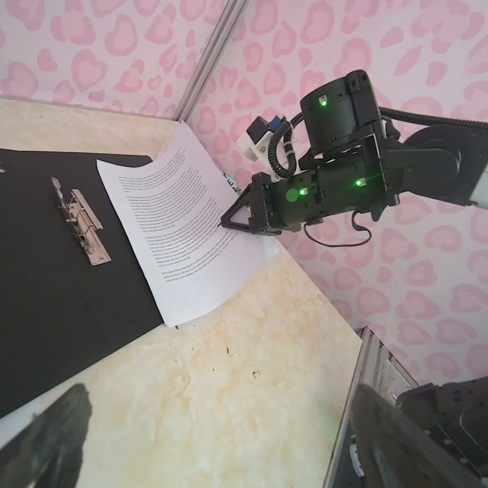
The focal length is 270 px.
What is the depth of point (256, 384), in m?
0.381
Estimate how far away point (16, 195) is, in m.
0.346
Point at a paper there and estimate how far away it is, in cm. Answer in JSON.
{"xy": [199, 260], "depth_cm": 42.3}
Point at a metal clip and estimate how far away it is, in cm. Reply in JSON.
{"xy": [77, 212], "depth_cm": 36.6}
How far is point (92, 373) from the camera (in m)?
0.277
